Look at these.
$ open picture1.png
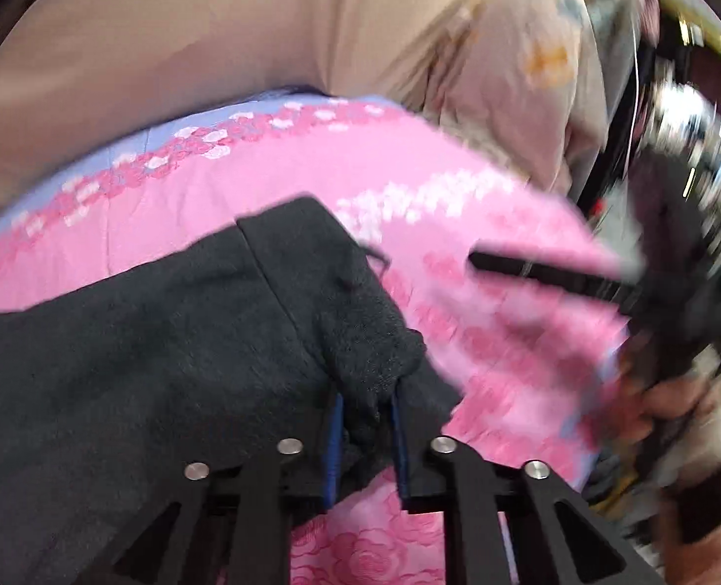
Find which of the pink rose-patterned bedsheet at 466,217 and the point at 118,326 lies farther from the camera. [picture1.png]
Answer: pink rose-patterned bedsheet at 466,217
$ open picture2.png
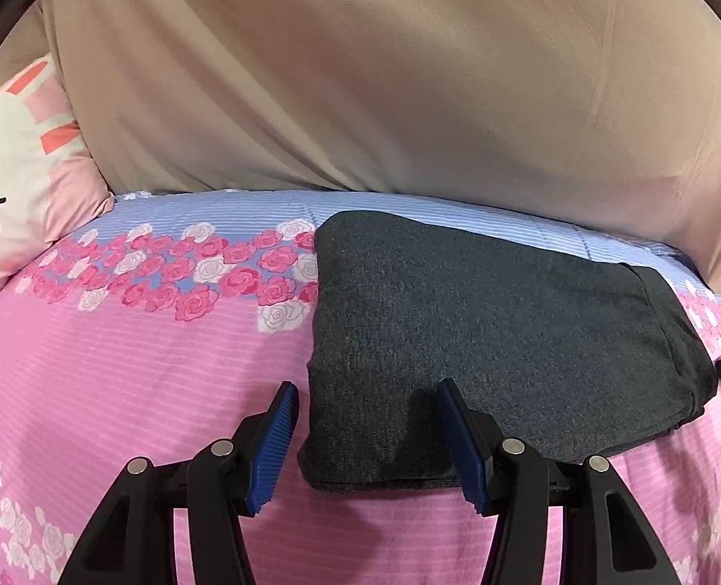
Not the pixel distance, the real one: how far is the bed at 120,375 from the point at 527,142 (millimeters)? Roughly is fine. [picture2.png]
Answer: 370
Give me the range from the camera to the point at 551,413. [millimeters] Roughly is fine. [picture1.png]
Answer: 175
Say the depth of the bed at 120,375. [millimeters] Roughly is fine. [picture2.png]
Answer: 149
